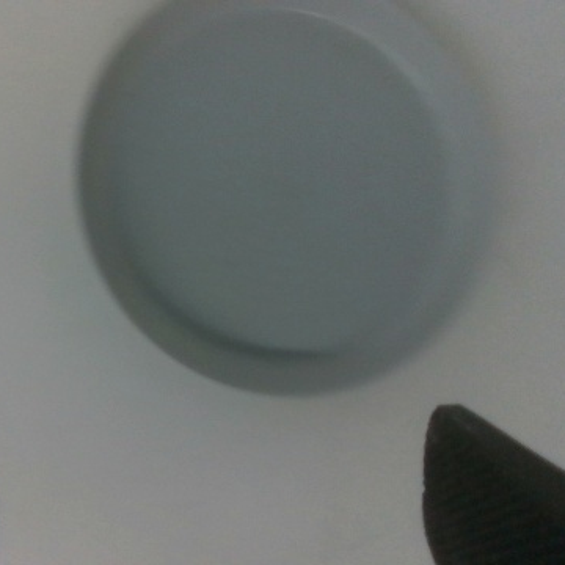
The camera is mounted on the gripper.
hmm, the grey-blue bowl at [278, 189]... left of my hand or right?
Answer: Easy: right.
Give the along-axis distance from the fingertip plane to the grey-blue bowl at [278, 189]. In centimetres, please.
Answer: About 21.8 centimetres, forward only.
